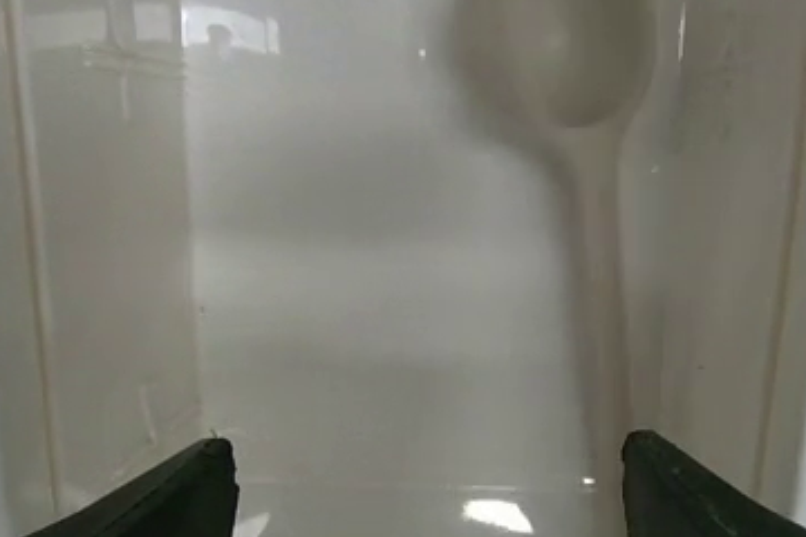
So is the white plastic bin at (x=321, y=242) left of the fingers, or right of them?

left

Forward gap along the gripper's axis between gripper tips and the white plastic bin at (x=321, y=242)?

0.081 meters

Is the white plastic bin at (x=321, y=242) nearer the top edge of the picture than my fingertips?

yes

